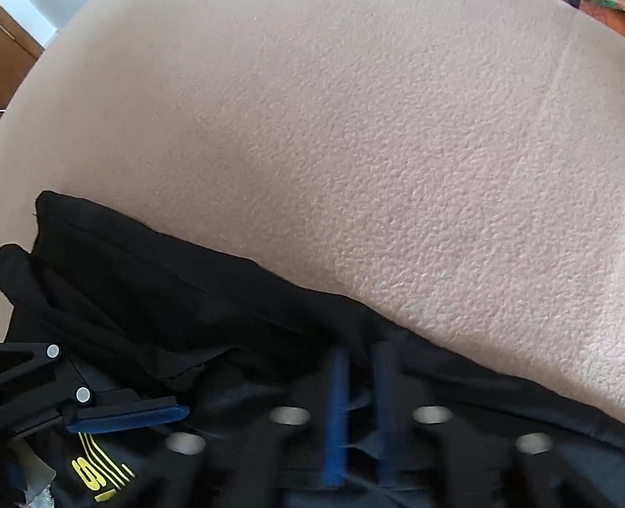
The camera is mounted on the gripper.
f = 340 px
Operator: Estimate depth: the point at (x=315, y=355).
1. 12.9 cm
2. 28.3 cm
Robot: 1.
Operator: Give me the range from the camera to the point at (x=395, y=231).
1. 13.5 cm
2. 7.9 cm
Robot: 1.
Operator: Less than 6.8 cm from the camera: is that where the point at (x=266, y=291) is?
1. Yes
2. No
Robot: 2.
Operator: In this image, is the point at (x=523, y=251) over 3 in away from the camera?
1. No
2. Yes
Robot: 2.
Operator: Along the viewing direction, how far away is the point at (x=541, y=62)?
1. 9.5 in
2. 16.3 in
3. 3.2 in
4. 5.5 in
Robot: 4.
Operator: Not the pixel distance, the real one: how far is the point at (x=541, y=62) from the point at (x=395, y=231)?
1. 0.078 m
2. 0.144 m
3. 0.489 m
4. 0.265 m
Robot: 2.
